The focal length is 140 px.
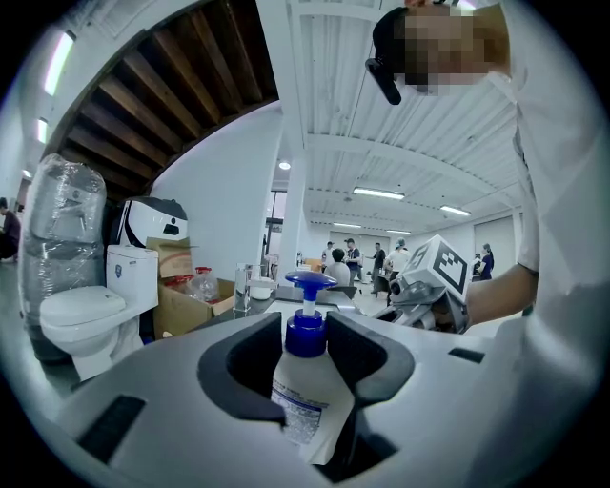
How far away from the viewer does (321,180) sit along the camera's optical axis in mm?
3318

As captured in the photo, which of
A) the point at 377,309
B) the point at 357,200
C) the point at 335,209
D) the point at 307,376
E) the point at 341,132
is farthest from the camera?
the point at 335,209

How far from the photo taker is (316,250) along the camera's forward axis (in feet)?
15.568

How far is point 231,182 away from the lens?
1252mm

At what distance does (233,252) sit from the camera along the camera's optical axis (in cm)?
119.2

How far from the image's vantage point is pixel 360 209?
166.66 inches

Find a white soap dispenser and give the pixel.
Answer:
(303, 391)

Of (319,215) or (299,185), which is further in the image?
(319,215)

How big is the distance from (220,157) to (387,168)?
2837mm

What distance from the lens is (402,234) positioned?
4.606 m

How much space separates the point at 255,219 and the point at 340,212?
364.9cm

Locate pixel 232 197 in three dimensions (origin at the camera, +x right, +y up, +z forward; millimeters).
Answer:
(-682, 428, 1236)

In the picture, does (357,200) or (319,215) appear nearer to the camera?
(357,200)

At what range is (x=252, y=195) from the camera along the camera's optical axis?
4.056 feet

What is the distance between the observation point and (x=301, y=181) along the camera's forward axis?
214.0 cm

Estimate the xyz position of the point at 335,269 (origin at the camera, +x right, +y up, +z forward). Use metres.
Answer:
(0.519, -0.447, 2.419)

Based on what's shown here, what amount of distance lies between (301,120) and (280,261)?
186.6 centimetres

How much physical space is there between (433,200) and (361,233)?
2.438m
